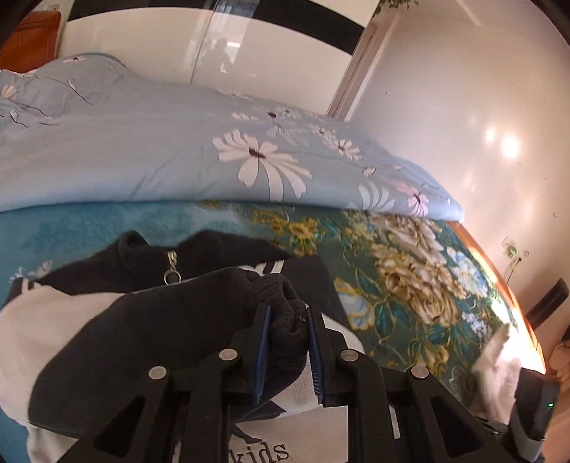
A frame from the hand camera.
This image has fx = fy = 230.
Euclidean distance the surface at 256,420 to the surface at 288,229 - 29 cm.
the light blue daisy quilt at 168,145 z-depth - 37 cm.
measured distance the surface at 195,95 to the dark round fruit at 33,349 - Not in this picture.
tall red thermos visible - 0.
